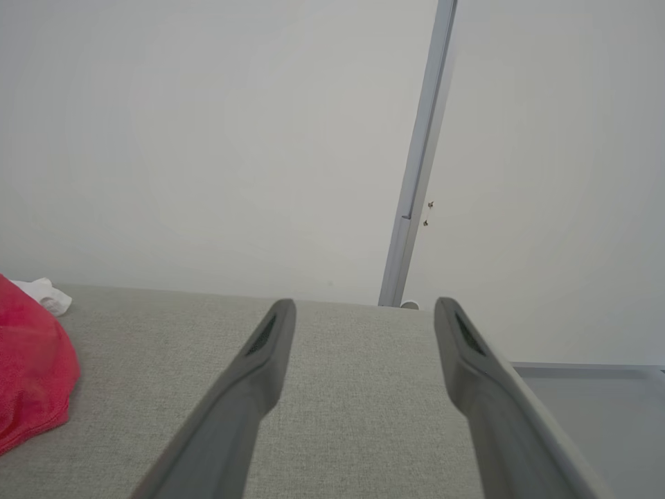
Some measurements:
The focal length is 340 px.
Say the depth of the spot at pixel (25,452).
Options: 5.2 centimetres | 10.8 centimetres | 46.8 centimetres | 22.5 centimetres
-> 22.5 centimetres
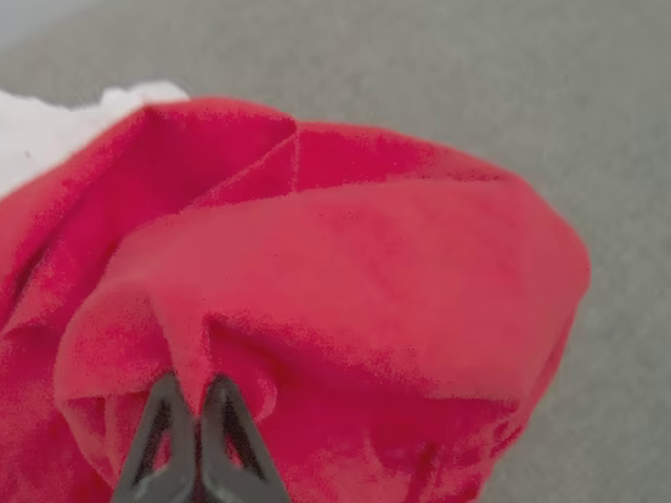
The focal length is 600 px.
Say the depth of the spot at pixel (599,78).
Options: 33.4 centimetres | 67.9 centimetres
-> 33.4 centimetres
